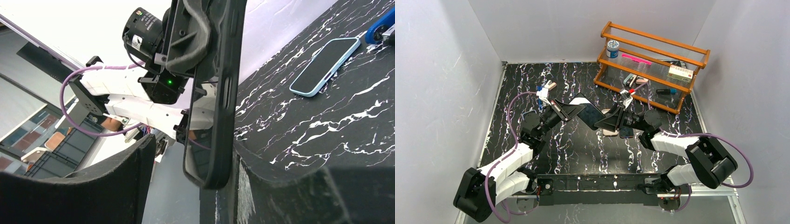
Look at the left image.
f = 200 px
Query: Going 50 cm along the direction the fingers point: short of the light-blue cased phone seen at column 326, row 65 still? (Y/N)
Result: N.
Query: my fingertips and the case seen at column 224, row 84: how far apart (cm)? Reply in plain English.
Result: From the end effector fingertips to the case seen at column 224, row 84 it is 5.7 cm.
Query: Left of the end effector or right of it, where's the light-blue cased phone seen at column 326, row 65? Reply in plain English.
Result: To center on the light-blue cased phone seen at column 326, row 65, the arm must translate right.
